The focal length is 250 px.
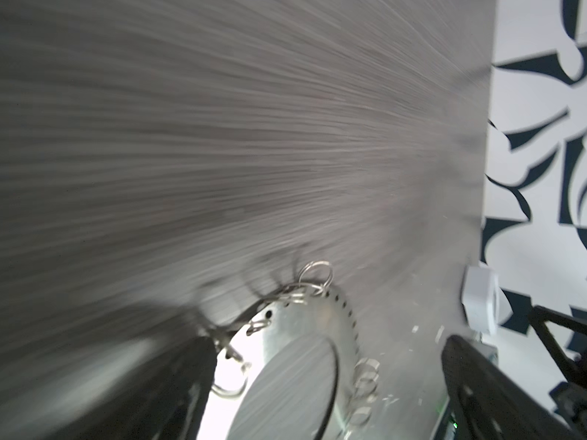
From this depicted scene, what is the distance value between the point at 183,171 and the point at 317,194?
0.074 m

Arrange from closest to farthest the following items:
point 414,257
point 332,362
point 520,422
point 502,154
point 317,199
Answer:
point 520,422 < point 317,199 < point 332,362 < point 414,257 < point 502,154

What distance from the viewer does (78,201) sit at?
3.18 inches

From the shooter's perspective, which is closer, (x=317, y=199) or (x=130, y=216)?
(x=130, y=216)

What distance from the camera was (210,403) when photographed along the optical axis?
116mm

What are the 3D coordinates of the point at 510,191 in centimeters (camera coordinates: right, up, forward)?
(50.2, 6.1, 51.0)

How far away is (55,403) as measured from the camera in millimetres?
84

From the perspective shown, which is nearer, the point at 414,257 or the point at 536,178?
the point at 414,257

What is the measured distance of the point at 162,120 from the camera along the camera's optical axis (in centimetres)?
9.1

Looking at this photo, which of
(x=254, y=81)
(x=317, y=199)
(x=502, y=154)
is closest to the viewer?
(x=254, y=81)

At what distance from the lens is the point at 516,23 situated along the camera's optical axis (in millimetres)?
452

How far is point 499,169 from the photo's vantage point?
20.46 inches

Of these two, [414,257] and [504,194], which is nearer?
[414,257]

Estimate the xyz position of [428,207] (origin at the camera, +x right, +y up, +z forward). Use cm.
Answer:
(15.9, 1.4, 27.1)

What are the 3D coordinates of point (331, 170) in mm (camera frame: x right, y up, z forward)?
(25, 29, 152)

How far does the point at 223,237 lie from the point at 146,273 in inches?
1.14

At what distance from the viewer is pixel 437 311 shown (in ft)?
1.092

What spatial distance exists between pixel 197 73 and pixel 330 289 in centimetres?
13.2

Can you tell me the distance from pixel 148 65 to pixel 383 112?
0.158m

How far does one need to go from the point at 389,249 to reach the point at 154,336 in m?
0.180

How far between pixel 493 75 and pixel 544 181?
0.818 ft

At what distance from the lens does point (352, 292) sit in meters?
0.182

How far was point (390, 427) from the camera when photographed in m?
0.257
